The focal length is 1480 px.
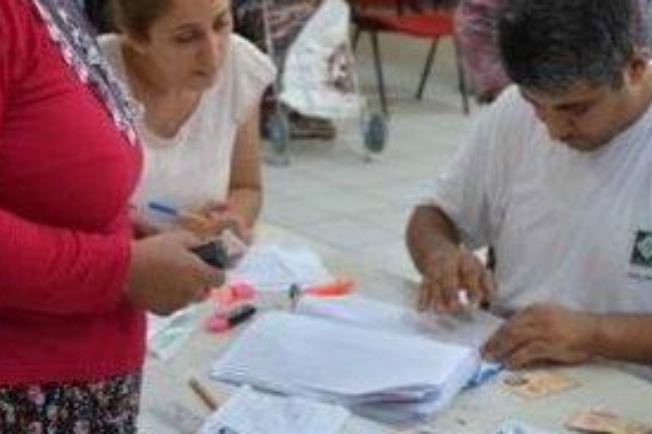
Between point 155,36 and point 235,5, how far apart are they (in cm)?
434

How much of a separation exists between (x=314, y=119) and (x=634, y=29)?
16.0ft

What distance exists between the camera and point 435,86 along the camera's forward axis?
28.1 feet

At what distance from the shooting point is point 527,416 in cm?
196

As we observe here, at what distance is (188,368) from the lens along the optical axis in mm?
2089

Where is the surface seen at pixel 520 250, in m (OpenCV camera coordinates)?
(0.32, 0.05, 2.43)

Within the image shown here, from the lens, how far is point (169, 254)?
165cm

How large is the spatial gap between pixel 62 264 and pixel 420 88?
6756 millimetres

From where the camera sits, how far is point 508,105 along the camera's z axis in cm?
249

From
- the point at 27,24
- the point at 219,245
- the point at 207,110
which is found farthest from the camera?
the point at 207,110

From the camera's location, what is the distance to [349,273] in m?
2.54

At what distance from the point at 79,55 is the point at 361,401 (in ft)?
2.02

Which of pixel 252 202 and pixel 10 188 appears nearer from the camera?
pixel 10 188

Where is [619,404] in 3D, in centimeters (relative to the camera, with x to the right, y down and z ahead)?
(40, 25, 201)

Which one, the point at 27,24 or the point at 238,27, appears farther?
the point at 238,27

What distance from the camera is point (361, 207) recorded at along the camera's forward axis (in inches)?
234

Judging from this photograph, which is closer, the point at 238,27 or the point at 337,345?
the point at 337,345

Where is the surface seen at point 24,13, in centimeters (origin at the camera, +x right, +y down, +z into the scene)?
(-31, -21, 154)

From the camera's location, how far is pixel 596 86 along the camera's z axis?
84.7 inches

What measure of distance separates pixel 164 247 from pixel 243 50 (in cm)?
120

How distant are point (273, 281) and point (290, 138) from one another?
4.67 meters

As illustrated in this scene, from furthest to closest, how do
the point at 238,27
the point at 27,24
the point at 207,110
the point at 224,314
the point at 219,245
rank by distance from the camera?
the point at 238,27, the point at 207,110, the point at 224,314, the point at 219,245, the point at 27,24

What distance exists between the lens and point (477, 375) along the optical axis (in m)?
2.06
